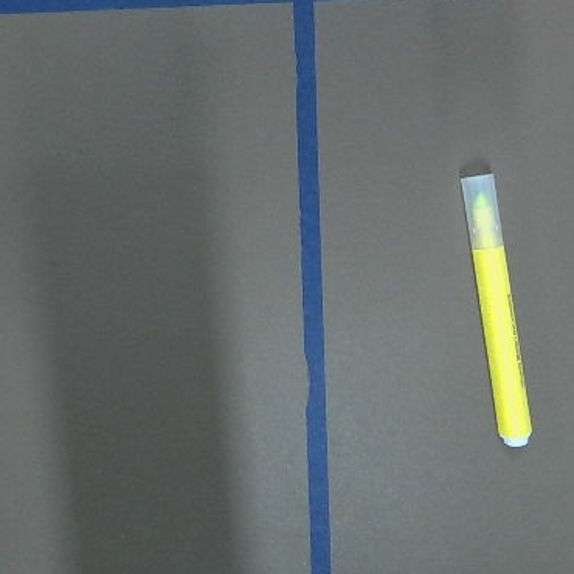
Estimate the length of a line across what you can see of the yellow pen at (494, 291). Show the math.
Actual size ≈ 13.3 cm
Edges: (477, 175), (517, 445)
Size in pixels = √((517 − 477)² + (445 − 175)²) = 273 px
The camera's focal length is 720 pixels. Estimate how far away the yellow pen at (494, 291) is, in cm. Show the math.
Depth = focal length × actual size / size in pixels = 720 × 13.3 / 273 = 35.1 cm
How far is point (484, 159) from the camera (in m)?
0.354
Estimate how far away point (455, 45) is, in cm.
35.1
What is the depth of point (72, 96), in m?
0.357
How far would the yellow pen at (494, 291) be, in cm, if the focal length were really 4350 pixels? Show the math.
Depth = focal length × actual size / size in pixels = 4350 × 13.3 / 273 = 211.9 cm
